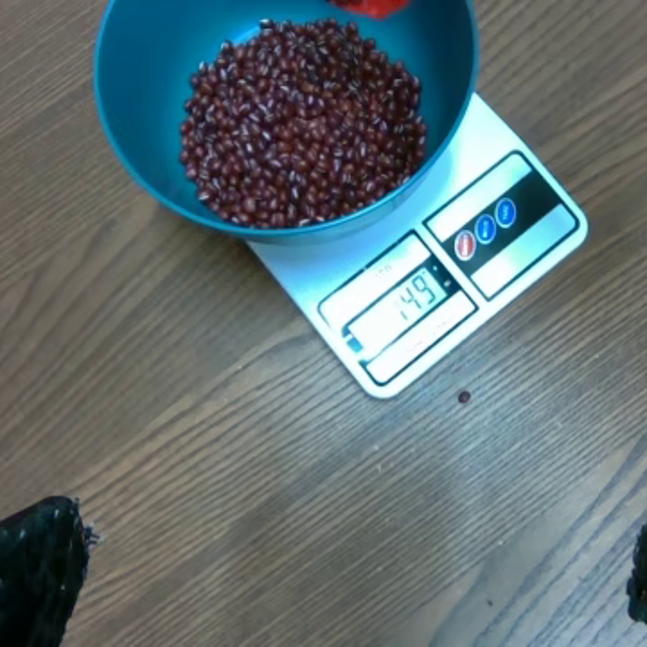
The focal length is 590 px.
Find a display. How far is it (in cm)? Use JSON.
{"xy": [417, 295], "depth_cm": 30.9}
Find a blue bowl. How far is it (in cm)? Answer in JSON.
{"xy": [162, 35], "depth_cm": 28.9}
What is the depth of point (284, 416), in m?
0.317
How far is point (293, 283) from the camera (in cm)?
31.0
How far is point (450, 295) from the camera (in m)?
0.309
